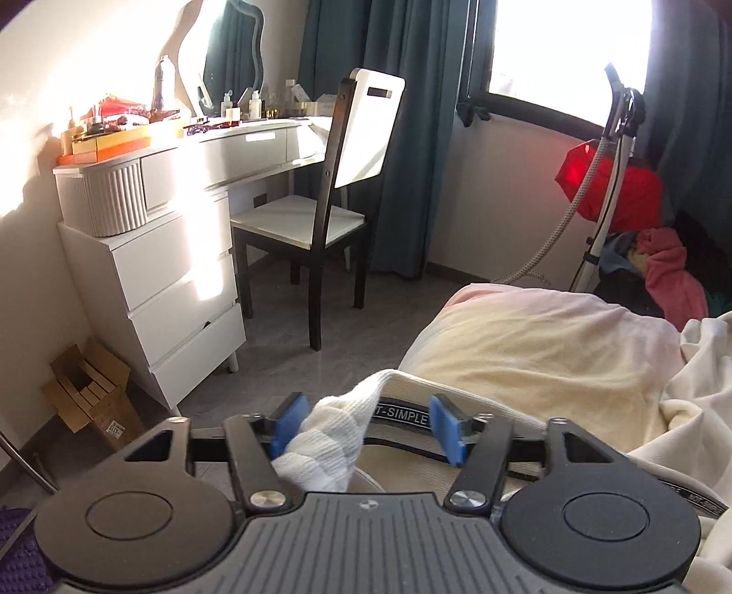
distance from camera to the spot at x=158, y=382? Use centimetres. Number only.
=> 75.9
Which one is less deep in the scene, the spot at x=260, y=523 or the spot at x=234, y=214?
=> spot at x=260, y=523
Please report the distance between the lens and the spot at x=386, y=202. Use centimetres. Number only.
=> 151.6
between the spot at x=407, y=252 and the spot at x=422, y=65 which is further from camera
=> spot at x=407, y=252
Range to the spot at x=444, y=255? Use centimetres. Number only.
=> 167.3
